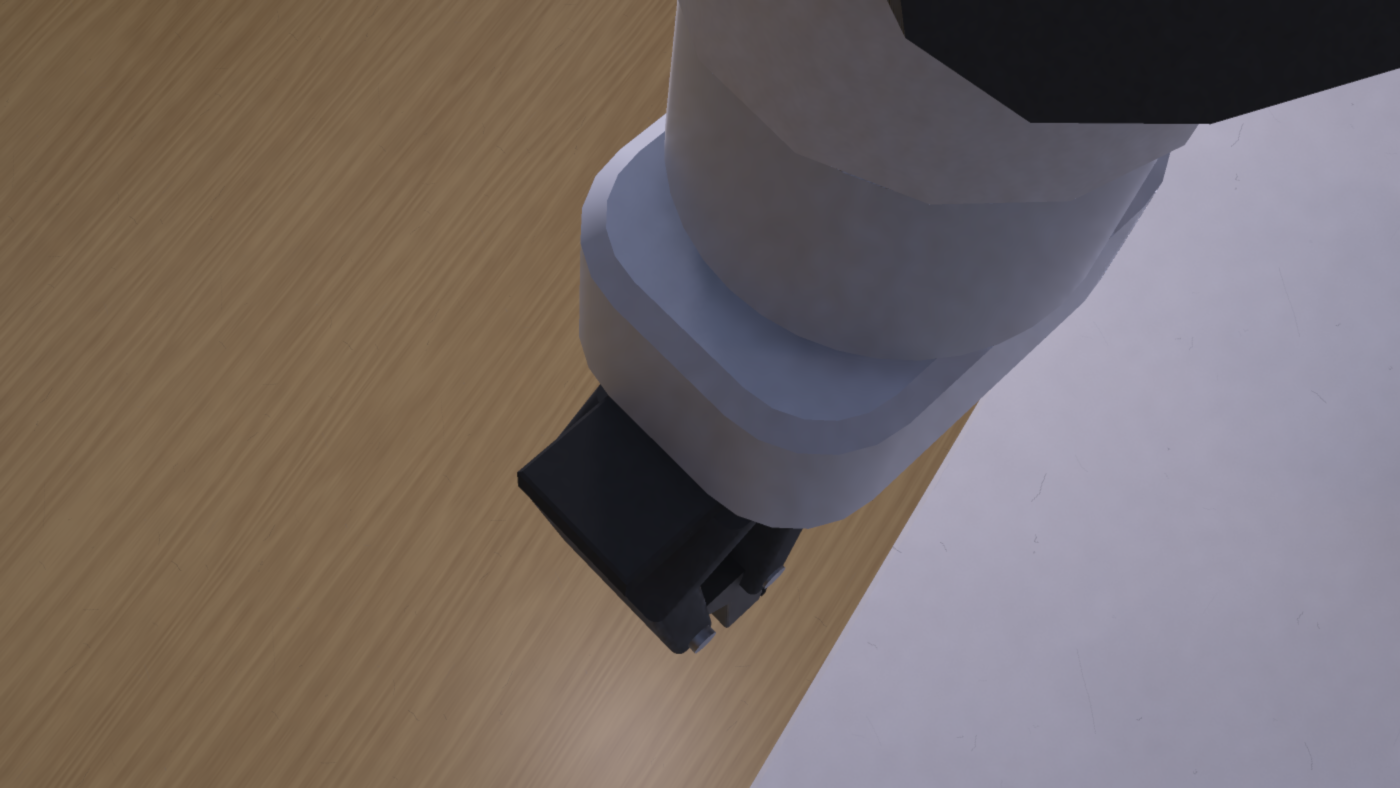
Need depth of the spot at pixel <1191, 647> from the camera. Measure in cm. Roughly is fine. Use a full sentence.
The spot at pixel <1191, 647> appears at a camera distance of 57cm.
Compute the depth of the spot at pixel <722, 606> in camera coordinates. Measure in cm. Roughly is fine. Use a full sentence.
The spot at pixel <722, 606> appears at a camera distance of 27cm.
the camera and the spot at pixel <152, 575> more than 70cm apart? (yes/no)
yes
